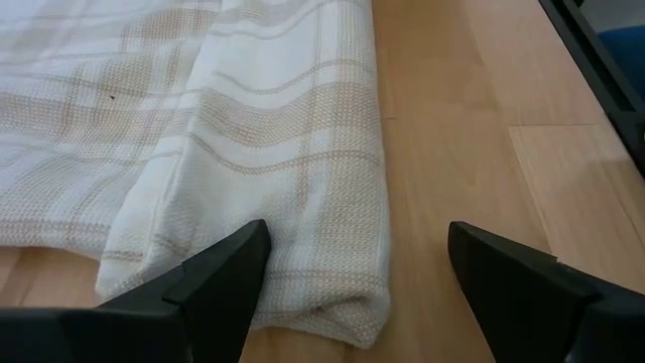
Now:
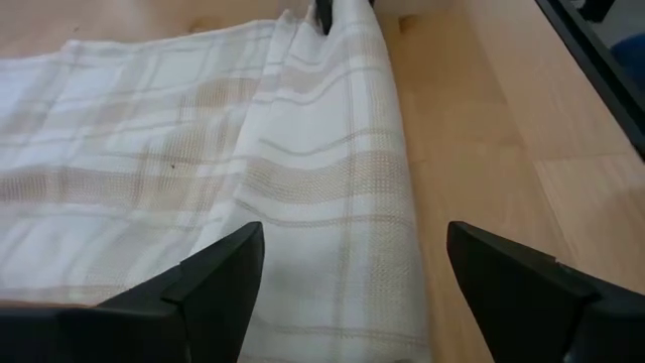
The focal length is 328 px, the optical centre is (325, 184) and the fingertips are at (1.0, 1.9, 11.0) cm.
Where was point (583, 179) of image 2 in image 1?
[556, 148]
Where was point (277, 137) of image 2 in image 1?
[236, 72]
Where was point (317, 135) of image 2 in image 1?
[281, 71]
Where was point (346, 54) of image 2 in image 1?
out of view
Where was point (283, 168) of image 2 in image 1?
[242, 106]
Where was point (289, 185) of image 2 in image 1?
[248, 124]
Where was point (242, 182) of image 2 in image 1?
[196, 115]
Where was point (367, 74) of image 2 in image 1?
[341, 5]
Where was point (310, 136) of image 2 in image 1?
[273, 72]
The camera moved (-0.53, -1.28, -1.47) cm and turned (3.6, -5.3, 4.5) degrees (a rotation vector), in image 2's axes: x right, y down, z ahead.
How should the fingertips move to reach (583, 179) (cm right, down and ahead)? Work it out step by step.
Match in image 1: (556, 148)
Lens distortion: small
With the camera's turn undone = (556, 148) rotated by (-3.6, 5.3, -4.5) degrees = (600, 146)
Shift in y = 146 - 179 = -33 px
Pixels from centre = 146 - 184 = -38 px
Depth = (focal length * move down - pixels from centre * move ahead) / shift = (328 * (-1.28) - (-38) * (-1.47)) / (-33) = (-419.84 - 55.86) / (-33) = -475.7 / (-33) = 14.4 cm
Right of the camera ≈ 11.5 cm
Down from the camera ≈ -0.2 cm
Offset = (right, down, depth) - fingertips = (11.5, -0.2, 14.4) - (1.0, 1.9, 11.0) = (10.5, -2.1, 3.4) cm
Between the fingers? no
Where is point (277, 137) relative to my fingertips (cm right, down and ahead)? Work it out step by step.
Match in image 1: (236, 72)
Lens distortion: small
With the camera's turn undone = (236, 72) rotated by (-3.6, 5.3, -4.5) degrees = (262, 102)
Shift in y = 102 - 137 = -35 px
Pixels from centre = 102 - 184 = -82 px
Depth = (focal length * move down - pixels from centre * move ahead) / shift = (328 * (-1.28) - (-82) * (-1.47)) / (-35) = (-419.84 - 120.54) / (-35) = -540.38 / (-35) = 15.4 cm
Right of the camera = (x - centre x) * depth / focal length = (277 - 325) * 15.4 / 328 = -2.3 cm
Down from the camera = (y - centre y) * depth / focal length = (137 - 184) * 15.4 / 328 = -2.2 cm
Offset = (right, down, depth) - fingertips = (-2.3, -2.2, 15.4) - (1.0, 1.9, 11.0) = (-3.3, -4.1, 4.4) cm
Between the fingers? no
